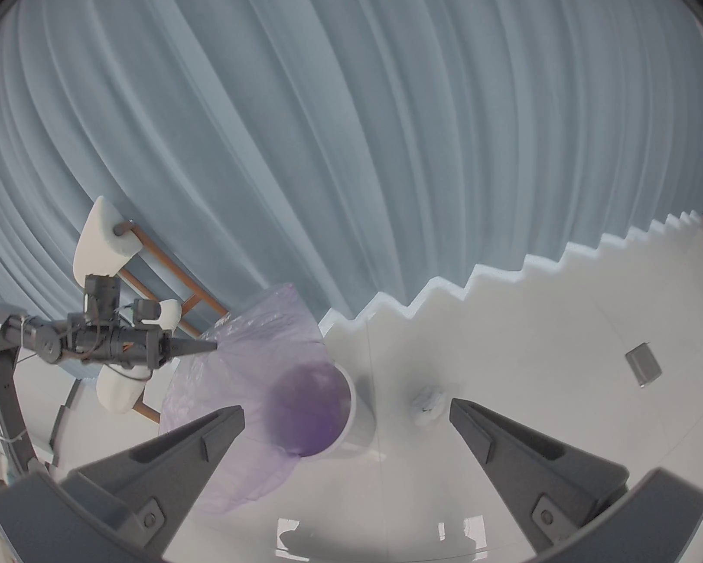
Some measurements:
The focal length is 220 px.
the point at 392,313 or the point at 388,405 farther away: the point at 392,313
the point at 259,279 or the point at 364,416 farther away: the point at 259,279
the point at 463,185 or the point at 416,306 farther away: the point at 416,306
